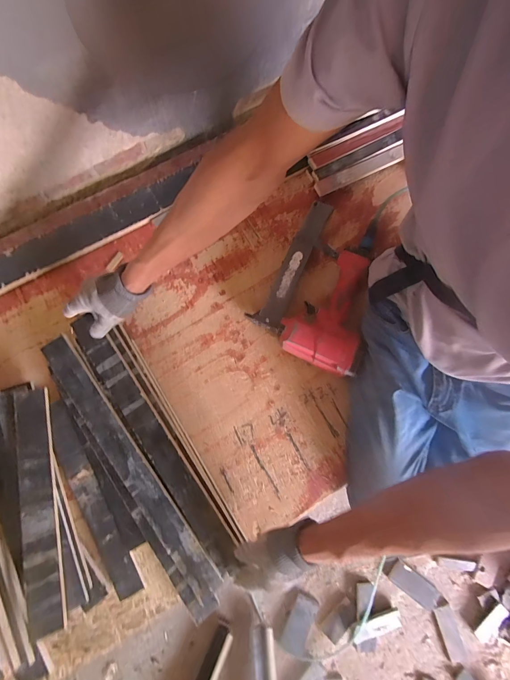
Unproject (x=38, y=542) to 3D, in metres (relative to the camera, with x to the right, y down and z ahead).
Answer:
(-0.348, 0.326, 0.480)

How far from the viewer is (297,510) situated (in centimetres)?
58.3

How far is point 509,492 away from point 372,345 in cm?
29.8

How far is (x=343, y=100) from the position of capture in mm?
239

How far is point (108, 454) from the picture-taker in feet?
1.728

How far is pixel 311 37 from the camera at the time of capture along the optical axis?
22.8 cm

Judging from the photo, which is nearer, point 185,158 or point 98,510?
point 98,510

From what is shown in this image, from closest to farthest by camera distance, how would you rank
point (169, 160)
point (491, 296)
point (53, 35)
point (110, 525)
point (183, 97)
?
point (491, 296) → point (53, 35) → point (110, 525) → point (183, 97) → point (169, 160)

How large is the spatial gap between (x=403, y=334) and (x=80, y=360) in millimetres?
582

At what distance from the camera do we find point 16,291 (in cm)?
61.3

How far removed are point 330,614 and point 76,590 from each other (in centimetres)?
108.3

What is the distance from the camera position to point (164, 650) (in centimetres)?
112.9

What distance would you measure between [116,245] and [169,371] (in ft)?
0.976

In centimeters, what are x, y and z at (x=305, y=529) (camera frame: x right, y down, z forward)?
(7.1, 26.5, 41.8)

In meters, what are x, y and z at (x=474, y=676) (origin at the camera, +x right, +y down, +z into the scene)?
(0.856, 1.311, 1.164)

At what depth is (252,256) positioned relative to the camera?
2.173 feet

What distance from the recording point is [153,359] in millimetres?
609

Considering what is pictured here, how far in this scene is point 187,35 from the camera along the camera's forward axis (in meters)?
0.536

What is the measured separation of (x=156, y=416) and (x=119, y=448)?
82 mm

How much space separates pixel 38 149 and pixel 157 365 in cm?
45.5

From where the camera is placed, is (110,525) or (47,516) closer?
(47,516)

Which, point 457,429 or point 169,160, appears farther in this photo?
point 169,160

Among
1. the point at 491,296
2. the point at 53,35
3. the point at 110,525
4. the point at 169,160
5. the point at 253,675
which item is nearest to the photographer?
the point at 491,296
